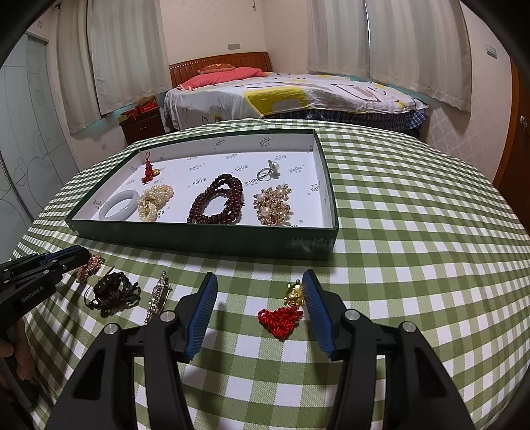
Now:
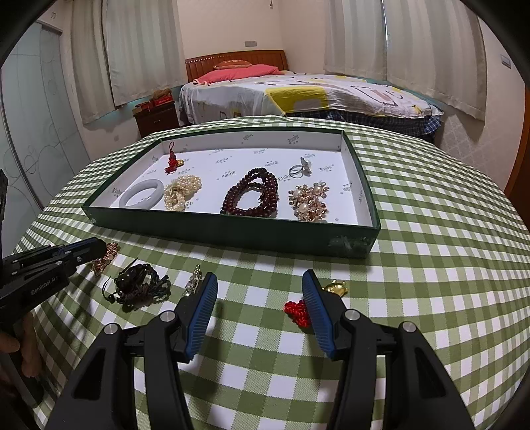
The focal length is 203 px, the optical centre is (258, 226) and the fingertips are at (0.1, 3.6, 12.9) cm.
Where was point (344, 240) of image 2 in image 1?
[300, 242]
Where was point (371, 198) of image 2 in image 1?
[332, 198]
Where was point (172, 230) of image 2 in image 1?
[145, 239]
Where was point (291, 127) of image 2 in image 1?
[263, 130]
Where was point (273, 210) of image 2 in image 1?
[236, 215]
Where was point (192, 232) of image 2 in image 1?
[163, 241]
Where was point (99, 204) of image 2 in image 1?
[80, 217]
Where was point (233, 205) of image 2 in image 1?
[199, 212]
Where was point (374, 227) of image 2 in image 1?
[332, 227]
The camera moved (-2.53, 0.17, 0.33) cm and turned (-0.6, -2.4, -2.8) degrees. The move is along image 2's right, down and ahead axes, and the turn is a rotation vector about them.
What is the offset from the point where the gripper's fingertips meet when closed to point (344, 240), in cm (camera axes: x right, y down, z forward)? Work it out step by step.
Match in image 1: (300, 242)
Lens distortion: too large to triangulate
Depth ≈ 13.1 cm
Right of the camera ≈ 5.9 cm
Down from the camera ≈ 0.9 cm
From the fingertips = (right, down, depth) - fingertips = (5.9, 0.9, 13.1) - (0.1, 3.6, 12.9) = (5.8, -2.7, 0.2) cm
If I closed now, would that point be between the fingertips? no
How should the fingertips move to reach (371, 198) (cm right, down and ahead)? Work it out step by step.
Match in image 1: (332, 198)
Lens distortion: too large to triangulate
Depth ≈ 14.2 cm
Right of the camera ≈ 9.0 cm
Down from the camera ≈ -2.2 cm
From the fingertips = (right, down, depth) - fingertips = (9.0, -2.2, 14.2) - (0.1, 3.6, 12.9) = (8.9, -5.8, 1.3) cm
If I closed now, would that point be between the fingertips? no
